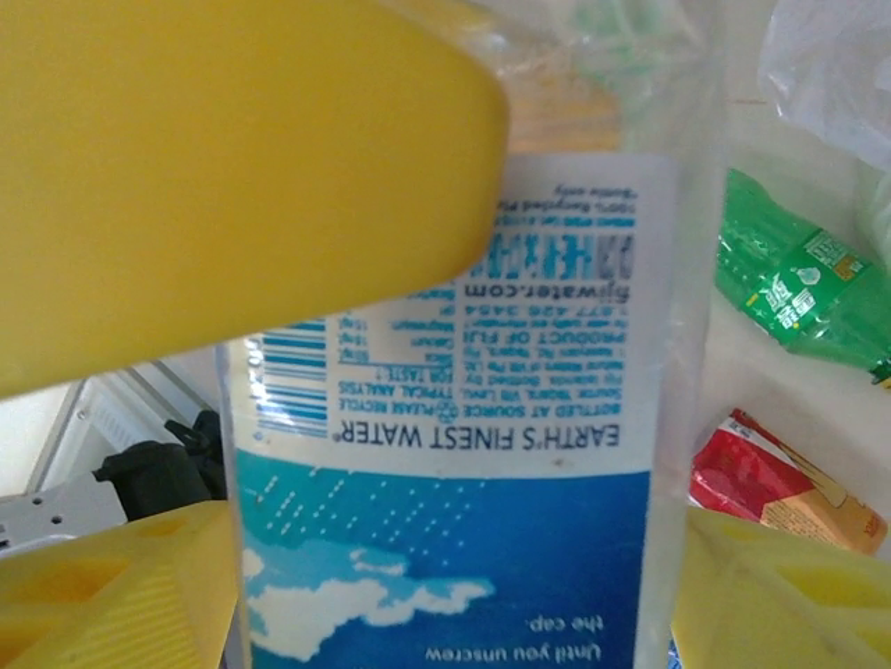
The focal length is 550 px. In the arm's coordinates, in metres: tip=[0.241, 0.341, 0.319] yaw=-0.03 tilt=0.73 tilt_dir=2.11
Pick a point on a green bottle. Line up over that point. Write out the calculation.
Green bottle: at (817, 298)
Going straight down, the gripper lands at: (450, 530)
Error right in the picture: about 0.094 m
Error up in the picture: about 0.076 m
Picture right, in the arm's axes = (cos(yaw), sin(yaw)) = (cos(-0.03), sin(-0.03)) = (1.000, -0.030)
Picture up, in the arm's axes = (-sin(yaw), cos(yaw)) = (0.030, 1.000)
Move = error right * picture right + error up * picture up = 0.094 * (1.000, -0.030) + 0.076 * (0.030, 1.000) = (0.096, 0.073) m
Target = tip + move = (0.241, 0.341) + (0.096, 0.073) = (0.337, 0.414) m
Length of the move = sqrt(0.096^2 + 0.073^2) = 0.121 m
Lined up before the move (within 0.02 m)? 0.121 >= 0.02, so no
